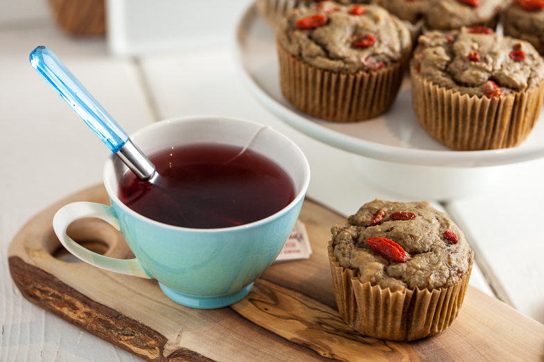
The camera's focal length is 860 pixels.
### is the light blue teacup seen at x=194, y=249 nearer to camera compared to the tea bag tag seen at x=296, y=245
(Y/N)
Y

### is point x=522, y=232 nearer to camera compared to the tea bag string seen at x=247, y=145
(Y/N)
N

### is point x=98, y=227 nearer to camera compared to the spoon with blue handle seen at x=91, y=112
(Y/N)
N

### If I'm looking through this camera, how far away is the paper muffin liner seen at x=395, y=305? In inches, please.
15.9 in

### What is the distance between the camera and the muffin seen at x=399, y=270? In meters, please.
0.408 m

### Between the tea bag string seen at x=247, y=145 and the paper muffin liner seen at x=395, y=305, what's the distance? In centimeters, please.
11.6 cm

